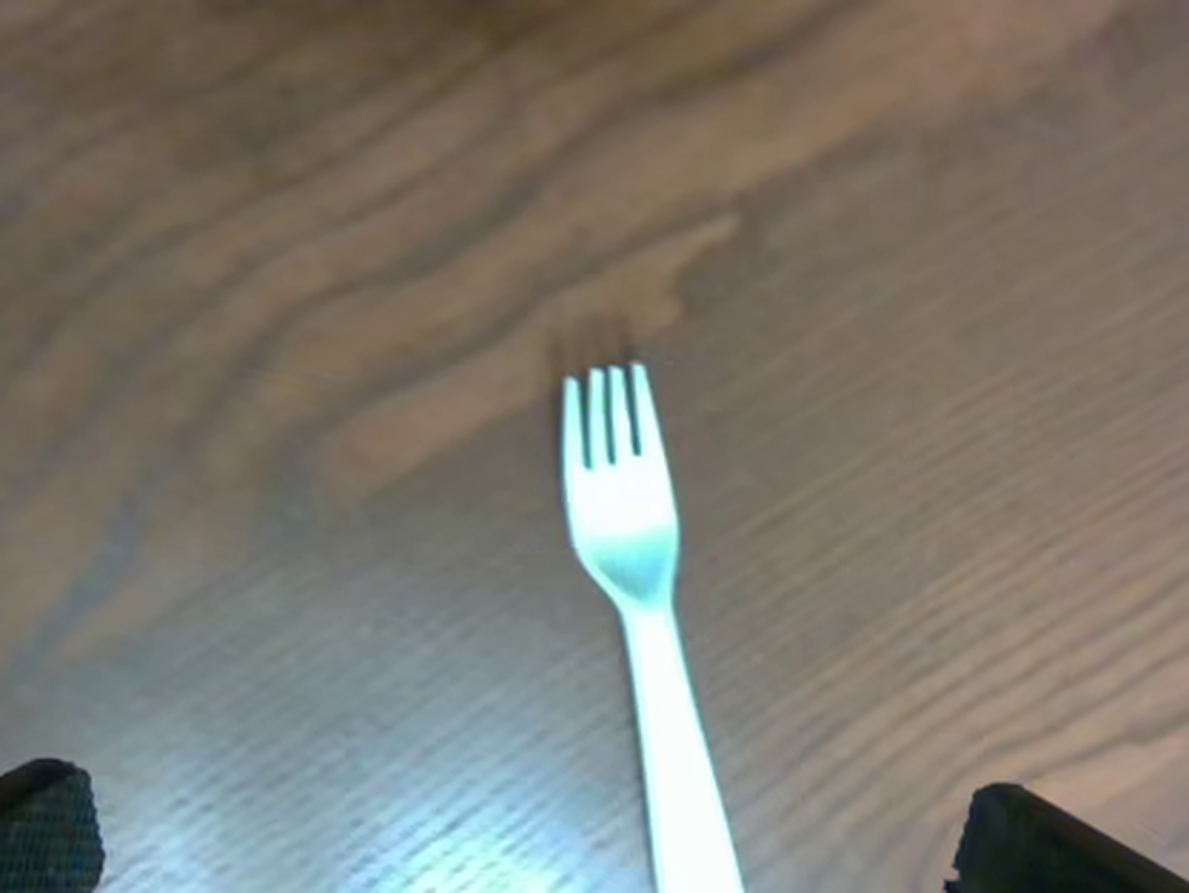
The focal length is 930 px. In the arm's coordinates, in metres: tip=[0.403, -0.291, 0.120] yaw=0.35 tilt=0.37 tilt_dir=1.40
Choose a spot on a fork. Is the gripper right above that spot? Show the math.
Fork: at (620, 483)
Spot straight below the gripper: (418, 595)
Gap right in the picture ≈ 0.046 m
Gap up in the picture ≈ 0.027 m
Picture right, in the arm's axes = (cos(yaw), sin(yaw)) = (cos(0.35), sin(0.35)) = (0.939, 0.343)
Picture up, in the arm's axes = (-sin(yaw), cos(yaw)) = (-0.343, 0.939)
Move = gap right × picture right + gap up × picture up = 0.046 × (0.939, 0.343) + 0.027 × (-0.343, 0.939) = (0.034, 0.041) m
Target = tip + move = (0.403, -0.291) + (0.034, 0.041) = (0.437, -0.250) m
Length of the move = √(0.034² + 0.041²) = 0.053 m
Lined up (within 0.02 m)? 0.053 ≥ 0.02, so no
